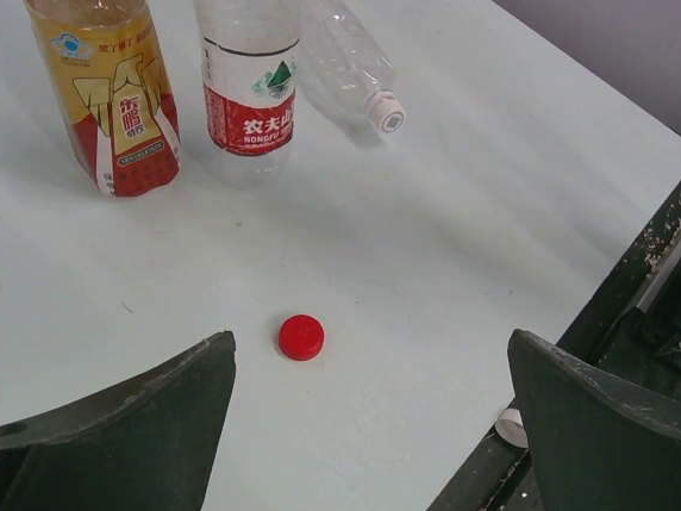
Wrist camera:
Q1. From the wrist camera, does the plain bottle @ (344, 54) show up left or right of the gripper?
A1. Left

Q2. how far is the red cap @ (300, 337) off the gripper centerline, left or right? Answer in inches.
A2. 2.0 in to the left

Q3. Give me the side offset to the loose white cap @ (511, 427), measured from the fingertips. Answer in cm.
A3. 9.8 cm to the right

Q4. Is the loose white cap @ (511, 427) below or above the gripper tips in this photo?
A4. Below

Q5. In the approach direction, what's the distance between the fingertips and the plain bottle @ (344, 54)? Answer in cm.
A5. 40.8 cm

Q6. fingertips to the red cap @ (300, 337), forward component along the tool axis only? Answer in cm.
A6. 10.0 cm

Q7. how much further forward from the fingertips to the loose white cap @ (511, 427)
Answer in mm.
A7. 54 mm

